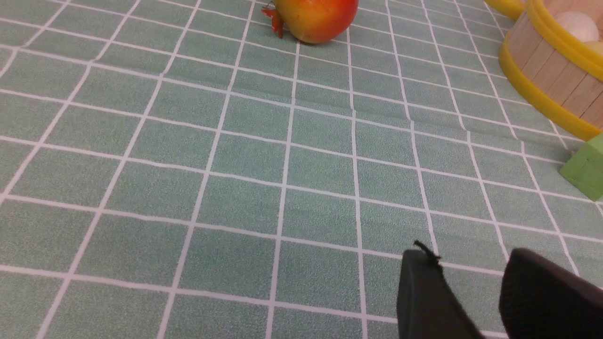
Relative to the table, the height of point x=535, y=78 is 21 mm.
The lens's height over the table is 204 mm.
